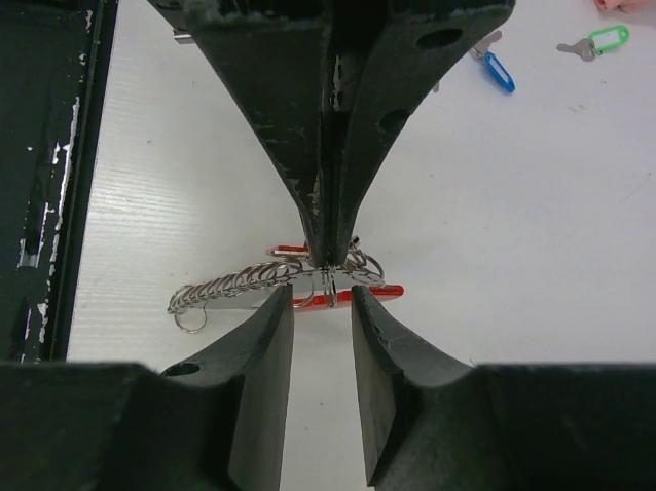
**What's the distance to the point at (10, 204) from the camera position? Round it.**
I'd estimate 26 cm.

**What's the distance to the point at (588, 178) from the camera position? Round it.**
I'd estimate 42 cm.

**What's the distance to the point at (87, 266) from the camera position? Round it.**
I'd estimate 27 cm.

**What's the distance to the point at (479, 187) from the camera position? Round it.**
I'd estimate 37 cm.

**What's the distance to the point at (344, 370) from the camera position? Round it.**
I'd estimate 31 cm.

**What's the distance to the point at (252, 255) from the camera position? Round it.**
I'd estimate 30 cm.

